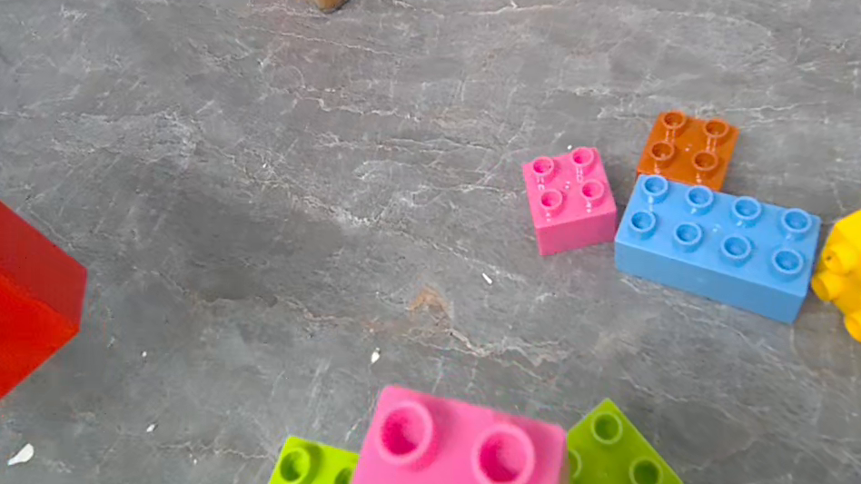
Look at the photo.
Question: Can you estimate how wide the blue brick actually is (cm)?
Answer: 3.6

